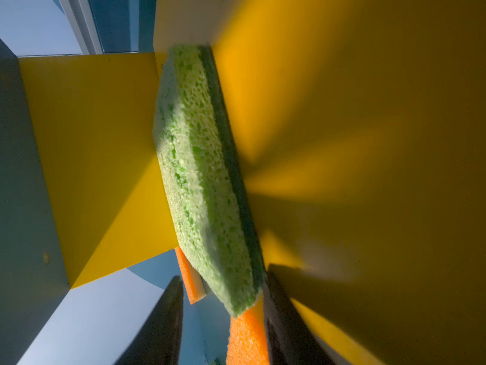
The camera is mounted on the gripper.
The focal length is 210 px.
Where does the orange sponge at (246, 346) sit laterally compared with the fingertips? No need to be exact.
Compared with the fingertips, the orange sponge at (246, 346) sits off to the side by 18 millimetres right.
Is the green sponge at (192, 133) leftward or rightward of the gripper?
To grasp the green sponge at (192, 133), the jaws have to slide left.
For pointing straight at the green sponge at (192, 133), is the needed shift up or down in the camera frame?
To point straight at the green sponge at (192, 133), the robot's hand shifts in its camera picture up.
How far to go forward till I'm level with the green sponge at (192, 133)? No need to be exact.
Along the tool axis, the green sponge at (192, 133) sits beyond the tool tip by 28 millimetres.
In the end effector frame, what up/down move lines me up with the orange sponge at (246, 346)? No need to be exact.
In the tool frame, the up-or-down offset from the tool line to the orange sponge at (246, 346) is 58 millimetres down.
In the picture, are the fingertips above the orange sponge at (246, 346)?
Yes.
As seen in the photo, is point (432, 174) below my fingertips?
No.
